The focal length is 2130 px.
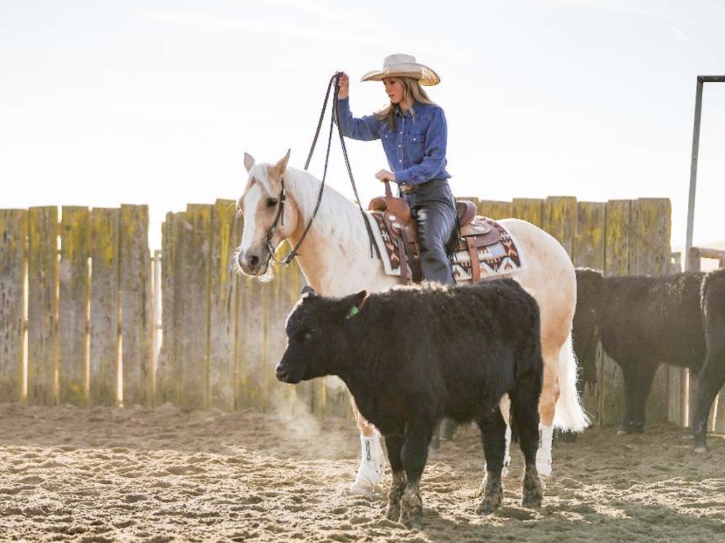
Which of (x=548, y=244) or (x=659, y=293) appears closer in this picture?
(x=548, y=244)

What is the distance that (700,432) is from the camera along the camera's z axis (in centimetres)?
1868

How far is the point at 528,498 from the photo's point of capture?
516 inches

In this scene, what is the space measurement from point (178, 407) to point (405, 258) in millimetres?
8509

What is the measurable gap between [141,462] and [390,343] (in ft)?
18.8

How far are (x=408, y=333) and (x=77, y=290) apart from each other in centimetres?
1202

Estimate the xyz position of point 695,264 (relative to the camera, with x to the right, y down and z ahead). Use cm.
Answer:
(368, -8, 2349)

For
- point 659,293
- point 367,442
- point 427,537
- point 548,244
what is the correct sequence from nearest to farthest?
point 427,537, point 367,442, point 548,244, point 659,293

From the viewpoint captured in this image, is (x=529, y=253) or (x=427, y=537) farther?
(x=529, y=253)

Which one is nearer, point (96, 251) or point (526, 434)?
point (526, 434)

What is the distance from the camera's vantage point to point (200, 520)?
12.4 m

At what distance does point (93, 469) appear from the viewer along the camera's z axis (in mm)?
16300

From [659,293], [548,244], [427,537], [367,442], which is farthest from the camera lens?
[659,293]

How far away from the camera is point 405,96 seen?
15.2 m

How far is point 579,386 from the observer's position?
71.5ft

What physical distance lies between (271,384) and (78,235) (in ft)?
9.20

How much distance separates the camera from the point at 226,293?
2271 cm

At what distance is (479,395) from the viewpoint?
40.0 feet

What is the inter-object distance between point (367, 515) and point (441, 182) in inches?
132

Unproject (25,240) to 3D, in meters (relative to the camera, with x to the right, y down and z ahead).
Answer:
(-3.74, -0.35, 23.65)

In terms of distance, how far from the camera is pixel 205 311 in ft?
74.7

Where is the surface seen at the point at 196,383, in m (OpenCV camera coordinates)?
(-1.78, 1.20, 22.86)

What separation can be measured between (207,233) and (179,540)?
11737mm
